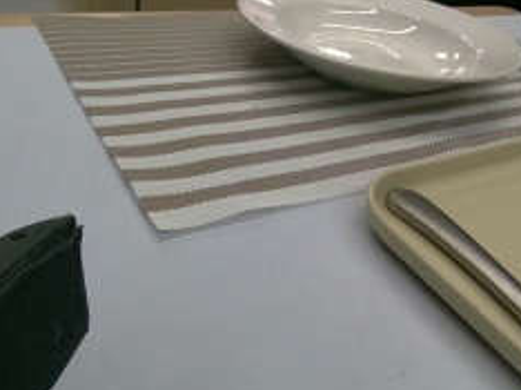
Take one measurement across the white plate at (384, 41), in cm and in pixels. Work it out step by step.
True size ≈ 19.1 cm
Edges: (240, 12), (520, 68)
Size in the image = √((520 − 240)² + (68 − 12)²) = 286 px
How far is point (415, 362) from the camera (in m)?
0.17
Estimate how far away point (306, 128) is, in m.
0.29
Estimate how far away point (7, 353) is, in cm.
6.6
